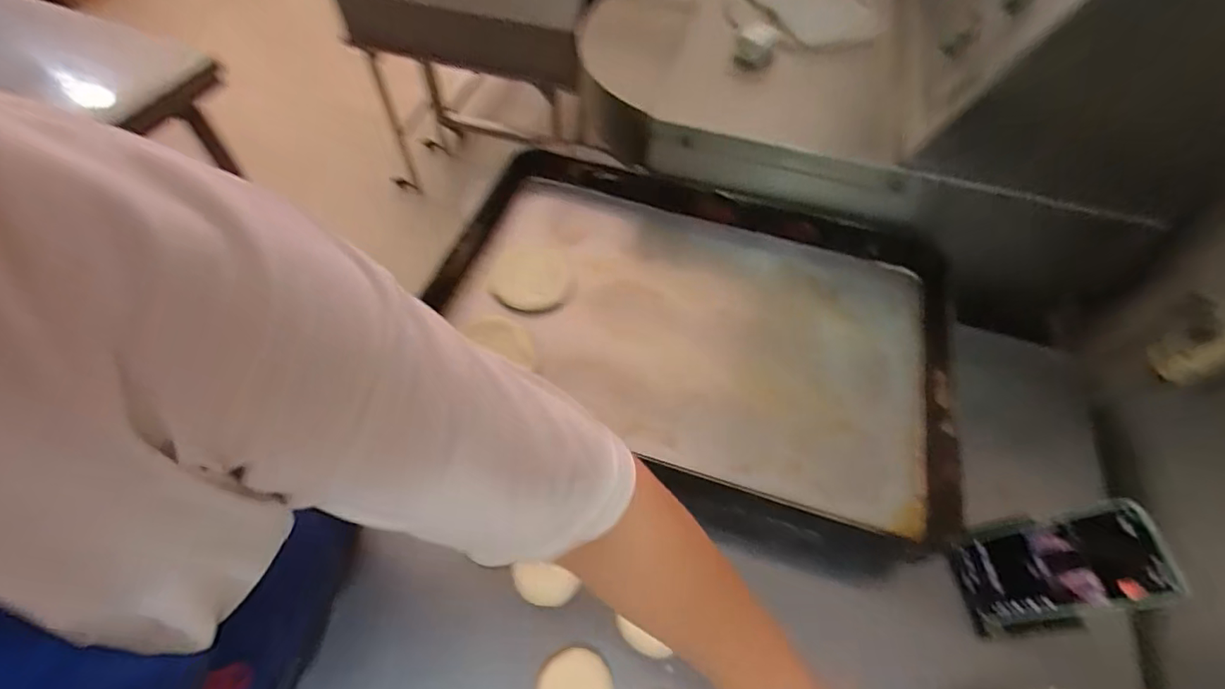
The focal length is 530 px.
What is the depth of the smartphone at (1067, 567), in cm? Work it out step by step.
Edge pixels: (959, 590), (1167, 547)
True span across the view ≈ 19.5 cm
Span in pixels = √((1167 − 959)² + (590 − 547)²) = 212 px
Depth = focal length × true span / span in pixels = 530 × 19.5 / 212 = 48.8 cm
